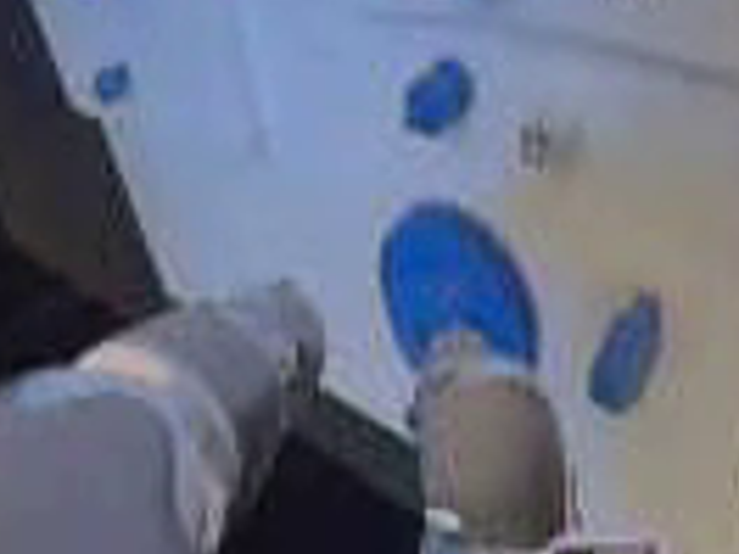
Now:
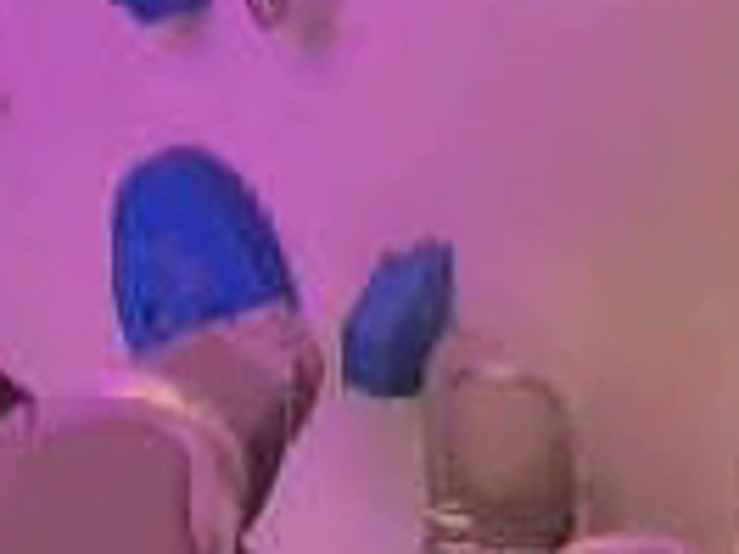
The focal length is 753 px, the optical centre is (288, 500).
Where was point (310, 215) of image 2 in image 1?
[555, 272]
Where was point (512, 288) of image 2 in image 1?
[705, 340]
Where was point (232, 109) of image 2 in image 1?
[491, 191]
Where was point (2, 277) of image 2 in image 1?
[249, 271]
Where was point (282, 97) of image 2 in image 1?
[533, 194]
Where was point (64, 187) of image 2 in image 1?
[323, 217]
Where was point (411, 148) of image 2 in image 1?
[635, 244]
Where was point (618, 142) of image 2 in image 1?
out of view
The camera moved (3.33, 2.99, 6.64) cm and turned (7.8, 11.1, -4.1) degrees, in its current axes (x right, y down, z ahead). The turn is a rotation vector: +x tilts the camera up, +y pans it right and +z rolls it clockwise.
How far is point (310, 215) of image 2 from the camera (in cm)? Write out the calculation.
Match in image 1: (555, 272)
Lens distortion: too large to triangulate
Depth ≈ 15.8 cm
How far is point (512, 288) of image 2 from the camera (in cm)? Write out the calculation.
Match in image 1: (705, 340)
Lens distortion: too large to triangulate
Depth ≈ 13.2 cm
